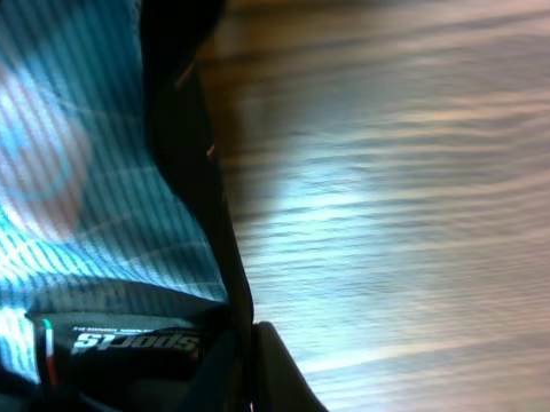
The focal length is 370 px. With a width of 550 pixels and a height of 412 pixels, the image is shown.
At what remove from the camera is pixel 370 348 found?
5.82 inches

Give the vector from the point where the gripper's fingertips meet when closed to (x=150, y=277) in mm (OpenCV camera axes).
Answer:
(-32, -12, 20)

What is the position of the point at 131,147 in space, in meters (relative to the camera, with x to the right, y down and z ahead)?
(-0.038, -0.016, 0.095)

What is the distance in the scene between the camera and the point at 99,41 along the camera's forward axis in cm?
8.1

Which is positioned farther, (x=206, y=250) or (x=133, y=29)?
(x=206, y=250)

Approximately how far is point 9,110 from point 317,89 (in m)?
0.077

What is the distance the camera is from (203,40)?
8.2 centimetres

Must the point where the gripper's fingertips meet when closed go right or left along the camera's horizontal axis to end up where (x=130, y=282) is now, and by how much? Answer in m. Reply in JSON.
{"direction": "left", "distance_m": 0.039}

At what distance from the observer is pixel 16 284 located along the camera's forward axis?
0.114 metres

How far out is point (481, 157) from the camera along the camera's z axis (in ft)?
0.330

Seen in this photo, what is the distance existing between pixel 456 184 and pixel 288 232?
49 millimetres

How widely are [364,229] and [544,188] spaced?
49 millimetres

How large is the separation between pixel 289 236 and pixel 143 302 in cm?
5.2

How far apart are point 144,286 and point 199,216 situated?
0.032 metres

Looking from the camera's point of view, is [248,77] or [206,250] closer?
[248,77]

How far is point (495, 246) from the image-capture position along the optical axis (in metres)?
0.119

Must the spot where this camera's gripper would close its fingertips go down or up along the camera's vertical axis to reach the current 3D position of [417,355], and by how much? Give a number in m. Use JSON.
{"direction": "down", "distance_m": 0.025}

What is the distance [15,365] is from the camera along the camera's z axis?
0.126 metres

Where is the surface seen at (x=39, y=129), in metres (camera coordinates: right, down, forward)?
(-0.061, -0.020, 0.091)

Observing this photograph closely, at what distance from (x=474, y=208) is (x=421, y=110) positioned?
0.120 feet

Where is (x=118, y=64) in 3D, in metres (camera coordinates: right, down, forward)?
(-0.037, -0.033, 0.084)

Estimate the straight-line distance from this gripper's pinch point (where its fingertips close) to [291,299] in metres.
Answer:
0.039

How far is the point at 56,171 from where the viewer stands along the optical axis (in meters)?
0.097

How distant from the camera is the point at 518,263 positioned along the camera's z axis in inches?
4.83

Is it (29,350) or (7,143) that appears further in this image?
(29,350)
